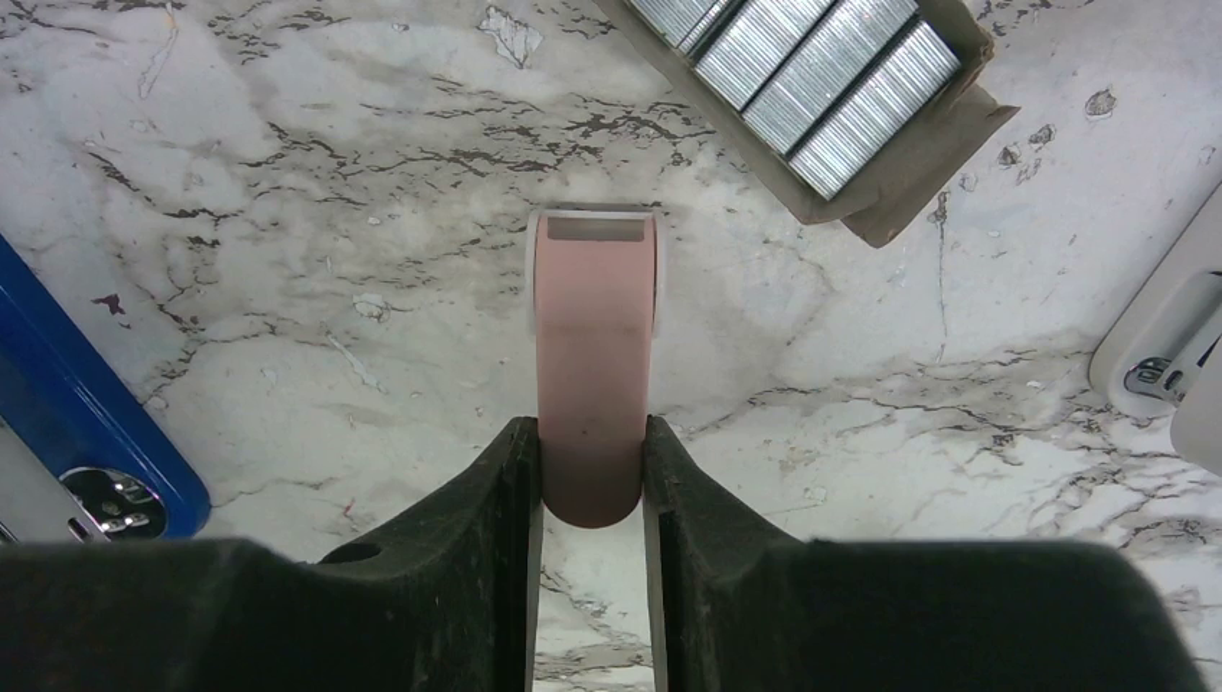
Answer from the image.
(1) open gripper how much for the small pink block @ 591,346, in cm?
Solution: I'd say 2.1 centimetres.
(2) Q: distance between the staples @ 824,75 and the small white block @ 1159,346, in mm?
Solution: Somewhere around 105 millimetres.
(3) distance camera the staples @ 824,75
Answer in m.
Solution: I'd say 0.118 metres.
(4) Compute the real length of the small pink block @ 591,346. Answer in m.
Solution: I'd put the small pink block @ 591,346 at 0.068 metres.
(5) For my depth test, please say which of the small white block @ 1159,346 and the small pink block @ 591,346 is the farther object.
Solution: Looks like the small white block.
